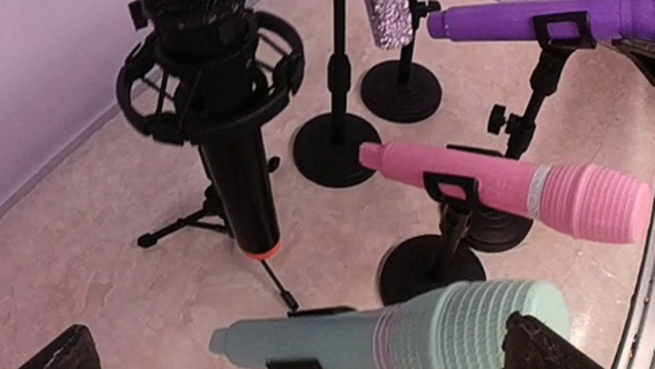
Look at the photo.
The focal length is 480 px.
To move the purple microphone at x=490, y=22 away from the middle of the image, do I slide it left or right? right
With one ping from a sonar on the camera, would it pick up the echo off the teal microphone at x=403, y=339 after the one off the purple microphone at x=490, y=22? no
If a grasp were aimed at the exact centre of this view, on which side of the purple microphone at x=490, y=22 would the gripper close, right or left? left
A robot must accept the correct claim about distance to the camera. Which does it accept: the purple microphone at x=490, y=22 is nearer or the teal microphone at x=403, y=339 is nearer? the teal microphone is nearer
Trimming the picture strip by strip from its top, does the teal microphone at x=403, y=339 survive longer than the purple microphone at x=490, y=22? yes
